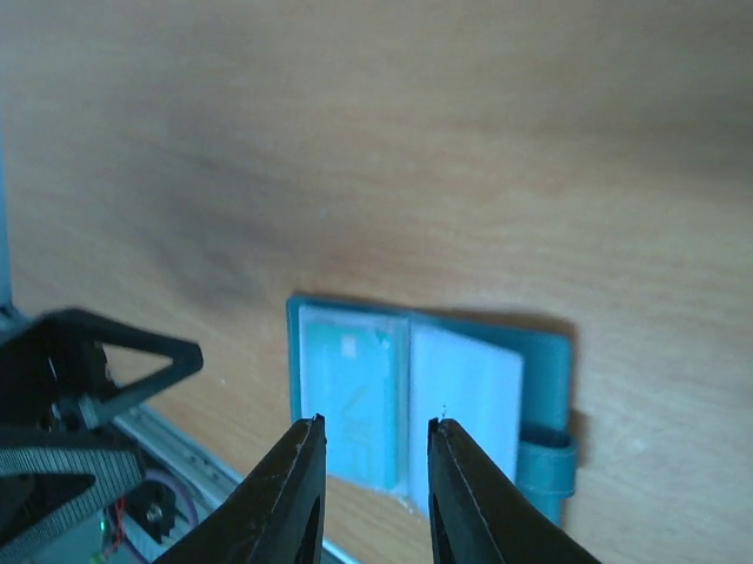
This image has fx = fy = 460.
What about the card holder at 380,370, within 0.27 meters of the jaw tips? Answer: yes
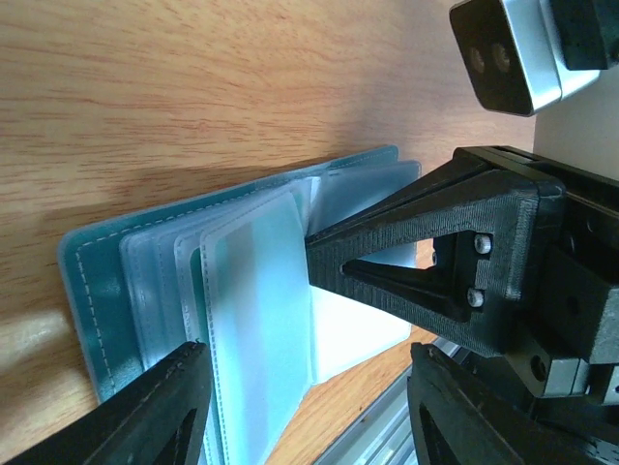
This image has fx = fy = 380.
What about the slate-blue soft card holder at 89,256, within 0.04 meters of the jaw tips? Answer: no
